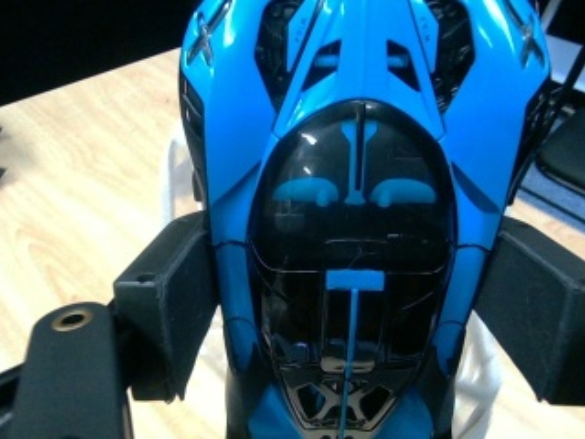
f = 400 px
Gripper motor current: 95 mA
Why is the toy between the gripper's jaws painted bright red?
It isn't red; the toy is blue with black parts.
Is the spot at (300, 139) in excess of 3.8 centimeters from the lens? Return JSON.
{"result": true}
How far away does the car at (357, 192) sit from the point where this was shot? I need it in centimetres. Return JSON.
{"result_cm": 7.4}
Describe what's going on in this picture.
A shiny toy car is seen from above between the two black jaws of a gripper. Below it is a light wood-patterned surface, with some whitish, see-through material showing on either side. The background is mostly dark.
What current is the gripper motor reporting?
The gripper motor is reporting 95 mA.
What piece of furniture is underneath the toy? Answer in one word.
Table
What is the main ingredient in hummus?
Chickpeas
